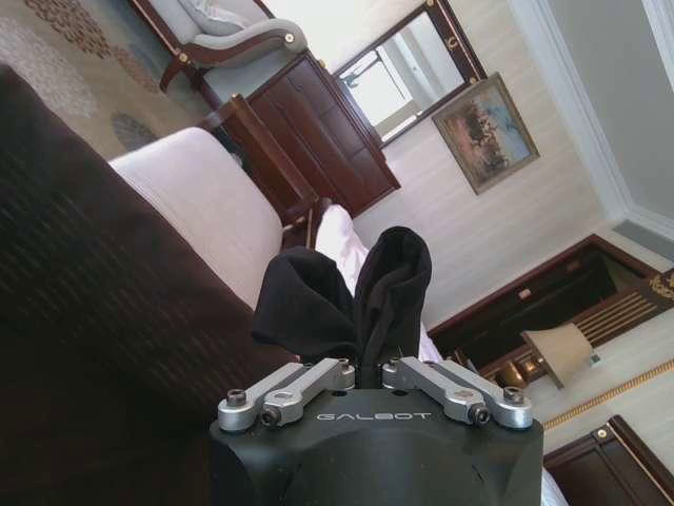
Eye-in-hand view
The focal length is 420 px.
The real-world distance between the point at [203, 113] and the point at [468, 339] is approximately 120.8 in.
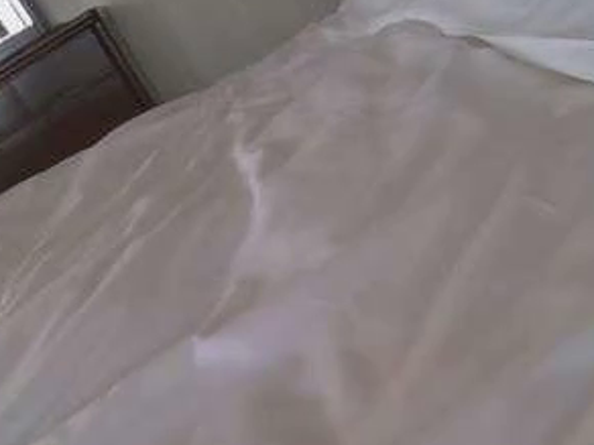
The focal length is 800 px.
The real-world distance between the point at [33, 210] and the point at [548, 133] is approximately 37.0 in.
